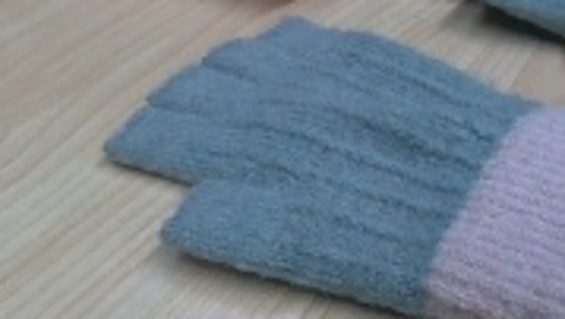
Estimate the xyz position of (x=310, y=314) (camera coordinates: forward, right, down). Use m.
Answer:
(0.158, 0.006, 0.036)

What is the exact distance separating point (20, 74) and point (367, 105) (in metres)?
0.129

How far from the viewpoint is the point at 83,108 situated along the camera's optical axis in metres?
0.227

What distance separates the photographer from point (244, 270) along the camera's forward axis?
16.2cm

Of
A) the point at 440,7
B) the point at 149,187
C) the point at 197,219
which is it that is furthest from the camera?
the point at 440,7

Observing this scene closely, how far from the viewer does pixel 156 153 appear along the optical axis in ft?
0.646

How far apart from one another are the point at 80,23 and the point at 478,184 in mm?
178

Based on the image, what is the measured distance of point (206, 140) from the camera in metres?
0.198

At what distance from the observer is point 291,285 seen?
16.5 cm

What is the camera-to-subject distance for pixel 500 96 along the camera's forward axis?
207 mm

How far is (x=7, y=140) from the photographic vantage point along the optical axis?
0.704 feet

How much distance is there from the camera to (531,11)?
0.822 ft

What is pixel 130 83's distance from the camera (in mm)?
238

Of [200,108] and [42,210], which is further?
[200,108]

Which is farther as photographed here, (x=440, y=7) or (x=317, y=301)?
(x=440, y=7)

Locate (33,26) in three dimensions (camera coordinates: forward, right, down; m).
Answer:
(0.275, -0.102, -0.054)

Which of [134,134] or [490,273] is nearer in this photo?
[490,273]

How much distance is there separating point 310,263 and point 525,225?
0.049 meters

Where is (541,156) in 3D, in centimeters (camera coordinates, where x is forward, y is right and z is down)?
(17.4, 6.4, -0.1)

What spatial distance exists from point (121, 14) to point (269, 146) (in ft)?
0.406

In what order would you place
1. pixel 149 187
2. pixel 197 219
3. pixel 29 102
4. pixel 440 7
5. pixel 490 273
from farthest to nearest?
pixel 440 7, pixel 29 102, pixel 149 187, pixel 197 219, pixel 490 273

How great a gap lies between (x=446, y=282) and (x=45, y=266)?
9.8 cm
